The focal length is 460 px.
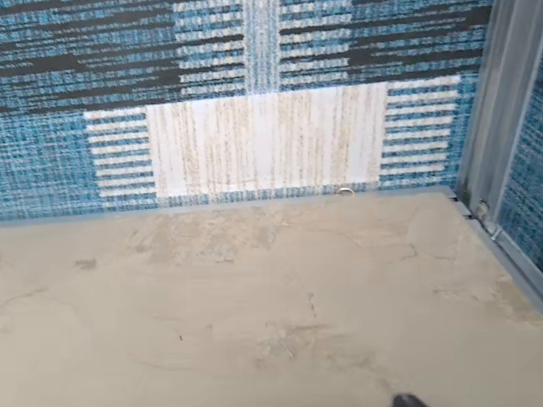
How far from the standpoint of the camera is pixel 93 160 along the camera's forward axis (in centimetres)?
50.0

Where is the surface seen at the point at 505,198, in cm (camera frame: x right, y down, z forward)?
(23.4, -0.9, 55.5)

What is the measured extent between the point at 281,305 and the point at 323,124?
204 mm

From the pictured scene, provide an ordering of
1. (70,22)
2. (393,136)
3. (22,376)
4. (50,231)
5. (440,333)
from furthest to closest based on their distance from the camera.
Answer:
1. (393,136)
2. (50,231)
3. (70,22)
4. (440,333)
5. (22,376)

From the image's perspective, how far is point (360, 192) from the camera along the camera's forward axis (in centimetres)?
55.4

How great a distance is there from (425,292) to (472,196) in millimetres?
178

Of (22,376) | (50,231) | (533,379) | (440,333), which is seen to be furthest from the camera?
(50,231)

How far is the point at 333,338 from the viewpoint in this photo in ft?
1.25

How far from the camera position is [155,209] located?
52.6 cm

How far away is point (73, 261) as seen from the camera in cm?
43.5

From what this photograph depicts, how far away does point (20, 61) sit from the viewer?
16.86 inches

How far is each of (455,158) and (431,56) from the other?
0.12 m

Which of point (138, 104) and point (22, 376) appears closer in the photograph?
point (22, 376)

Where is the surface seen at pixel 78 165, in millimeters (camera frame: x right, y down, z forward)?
(-226, -41, 500)

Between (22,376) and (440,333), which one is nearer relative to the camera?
(22,376)

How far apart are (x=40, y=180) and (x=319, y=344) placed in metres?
0.35

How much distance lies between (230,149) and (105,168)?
0.15 metres

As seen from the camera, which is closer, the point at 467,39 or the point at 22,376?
the point at 22,376

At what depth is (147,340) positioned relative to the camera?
36.7cm

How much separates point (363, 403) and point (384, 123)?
0.29 metres

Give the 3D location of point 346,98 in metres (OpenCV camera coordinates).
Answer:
(0.072, -0.105, 0.511)

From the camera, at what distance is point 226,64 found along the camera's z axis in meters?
0.47

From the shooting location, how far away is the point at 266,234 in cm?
47.8
